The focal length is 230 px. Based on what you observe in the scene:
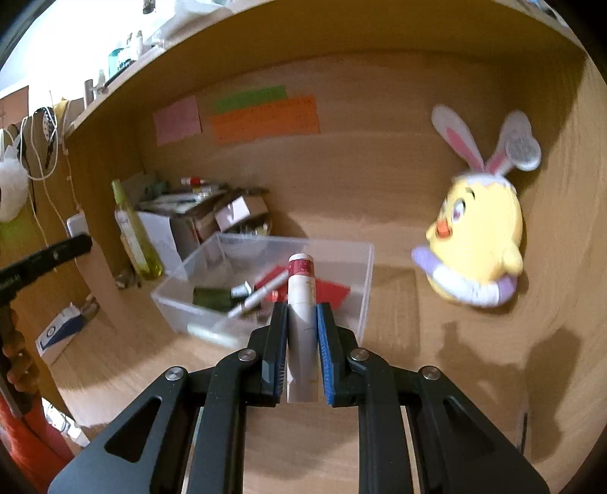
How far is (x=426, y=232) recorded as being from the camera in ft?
1.227

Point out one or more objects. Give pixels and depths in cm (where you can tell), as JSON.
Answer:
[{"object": "white tube", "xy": [301, 304], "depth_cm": 11.7}, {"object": "clear plastic bin", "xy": [364, 273]}, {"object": "yellow-green bottle", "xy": [134, 231], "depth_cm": 36.9}]

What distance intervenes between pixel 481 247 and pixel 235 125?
0.432m

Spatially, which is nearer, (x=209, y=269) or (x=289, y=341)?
(x=289, y=341)

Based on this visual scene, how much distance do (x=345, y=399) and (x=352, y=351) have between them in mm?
20

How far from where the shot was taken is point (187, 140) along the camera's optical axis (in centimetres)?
42.3

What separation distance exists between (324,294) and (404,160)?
0.241 metres

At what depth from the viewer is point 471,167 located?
256mm

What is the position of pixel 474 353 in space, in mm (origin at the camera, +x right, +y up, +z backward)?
(214, -124, -206)

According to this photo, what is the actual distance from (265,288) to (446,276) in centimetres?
22.6

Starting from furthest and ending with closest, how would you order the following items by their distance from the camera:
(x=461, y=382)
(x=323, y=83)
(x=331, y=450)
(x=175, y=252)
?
(x=175, y=252) > (x=323, y=83) > (x=461, y=382) > (x=331, y=450)

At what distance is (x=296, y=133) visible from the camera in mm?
358

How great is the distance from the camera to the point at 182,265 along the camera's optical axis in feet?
1.017

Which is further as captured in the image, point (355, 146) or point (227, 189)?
point (227, 189)

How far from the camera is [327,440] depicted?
167 millimetres

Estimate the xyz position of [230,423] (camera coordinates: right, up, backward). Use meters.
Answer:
(-0.018, -0.046, -0.049)

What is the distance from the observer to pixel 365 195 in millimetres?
380

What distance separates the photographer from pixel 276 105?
339mm
